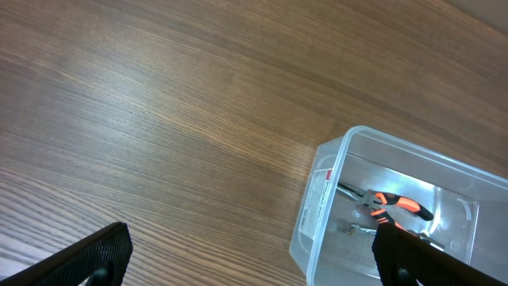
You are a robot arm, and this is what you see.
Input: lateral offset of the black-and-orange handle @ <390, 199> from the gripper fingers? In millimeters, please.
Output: right 199 millimeters
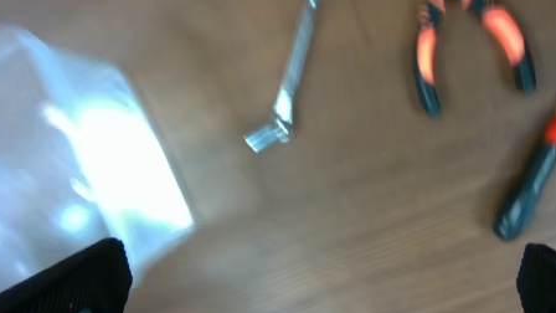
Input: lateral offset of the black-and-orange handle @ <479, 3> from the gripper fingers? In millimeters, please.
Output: right 113 millimeters
